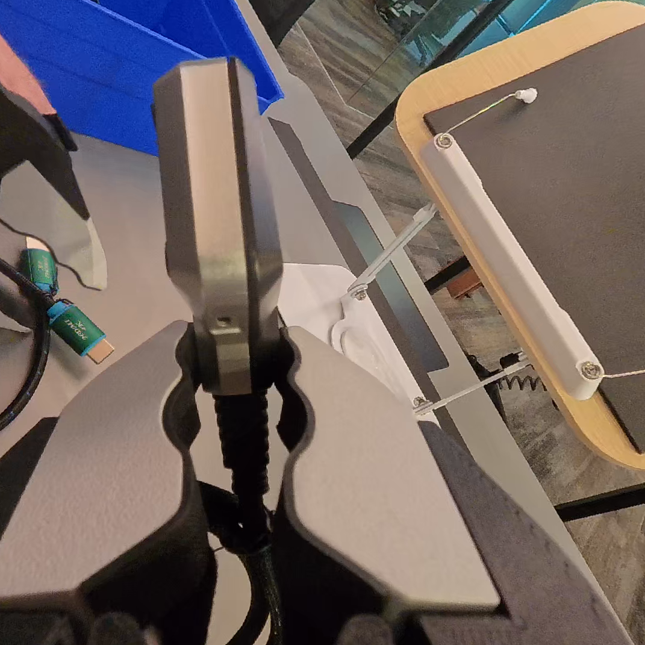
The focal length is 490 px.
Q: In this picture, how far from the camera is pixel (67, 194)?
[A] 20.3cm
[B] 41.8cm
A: [A] 20.3cm
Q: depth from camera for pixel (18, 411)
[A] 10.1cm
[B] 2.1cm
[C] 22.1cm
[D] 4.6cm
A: [C] 22.1cm
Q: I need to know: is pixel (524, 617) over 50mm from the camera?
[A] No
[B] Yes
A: [B] Yes
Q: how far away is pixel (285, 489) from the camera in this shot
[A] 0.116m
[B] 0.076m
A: [B] 0.076m
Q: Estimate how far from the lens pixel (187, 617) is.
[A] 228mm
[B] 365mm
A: [A] 228mm
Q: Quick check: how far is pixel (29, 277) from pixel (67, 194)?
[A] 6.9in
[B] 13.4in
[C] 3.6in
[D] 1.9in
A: [C] 3.6in
